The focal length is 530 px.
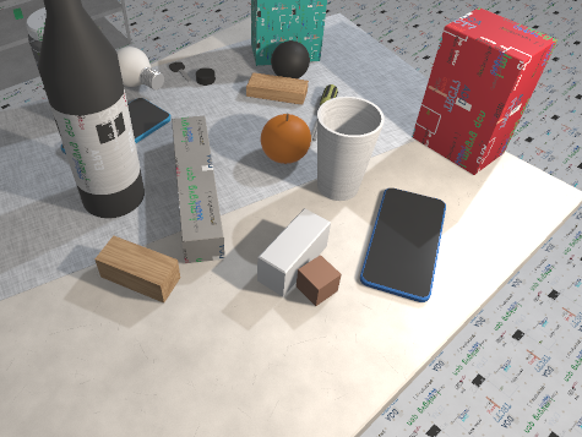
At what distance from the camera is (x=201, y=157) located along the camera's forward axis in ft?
2.045

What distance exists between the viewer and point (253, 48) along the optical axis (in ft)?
2.764

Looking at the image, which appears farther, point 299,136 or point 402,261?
point 299,136

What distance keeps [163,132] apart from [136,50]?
0.137 meters

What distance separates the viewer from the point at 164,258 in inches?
20.89

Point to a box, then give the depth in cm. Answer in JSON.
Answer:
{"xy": [196, 191], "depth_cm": 58.6}

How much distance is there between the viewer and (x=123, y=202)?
0.592 metres

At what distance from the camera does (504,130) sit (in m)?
0.658

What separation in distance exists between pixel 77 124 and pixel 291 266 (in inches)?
9.83

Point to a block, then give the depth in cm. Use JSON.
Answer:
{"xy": [277, 88], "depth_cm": 75.1}

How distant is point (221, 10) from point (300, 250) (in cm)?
206.9

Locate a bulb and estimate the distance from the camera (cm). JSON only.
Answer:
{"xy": [137, 69], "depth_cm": 73.3}

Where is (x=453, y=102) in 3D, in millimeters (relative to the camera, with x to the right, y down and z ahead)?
(188, -137, 651)

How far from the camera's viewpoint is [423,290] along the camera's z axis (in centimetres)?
55.8

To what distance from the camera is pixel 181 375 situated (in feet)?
1.592

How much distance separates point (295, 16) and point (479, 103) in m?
0.299

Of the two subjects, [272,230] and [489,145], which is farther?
[489,145]

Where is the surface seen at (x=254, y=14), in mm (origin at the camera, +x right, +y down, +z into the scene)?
(-55, -305, 789)

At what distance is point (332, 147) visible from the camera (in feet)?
1.892
